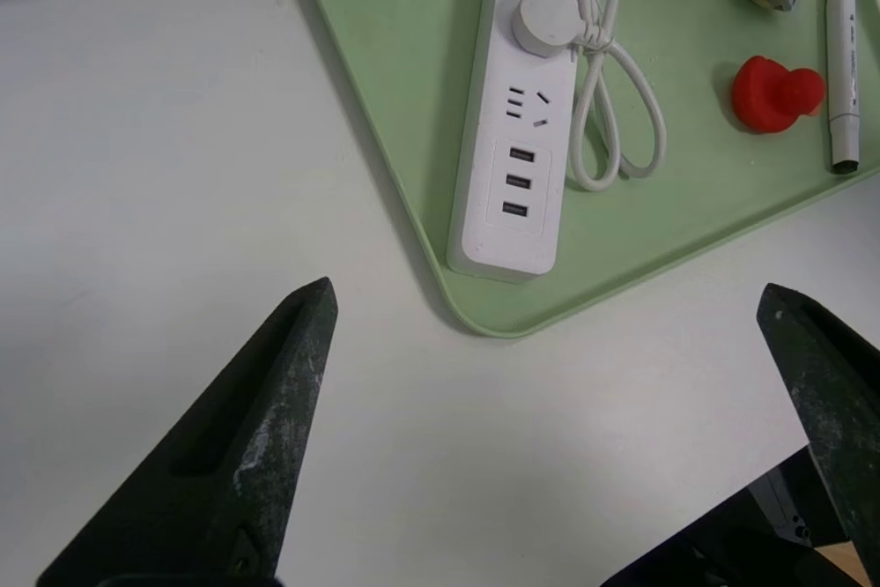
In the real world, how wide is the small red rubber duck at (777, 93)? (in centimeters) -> 5 centimeters
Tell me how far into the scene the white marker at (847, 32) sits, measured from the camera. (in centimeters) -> 38 centimeters
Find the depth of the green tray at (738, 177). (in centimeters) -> 36 centimeters
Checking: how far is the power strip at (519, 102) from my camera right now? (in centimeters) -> 28 centimeters
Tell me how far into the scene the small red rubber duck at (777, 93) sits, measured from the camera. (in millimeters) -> 342 millimeters
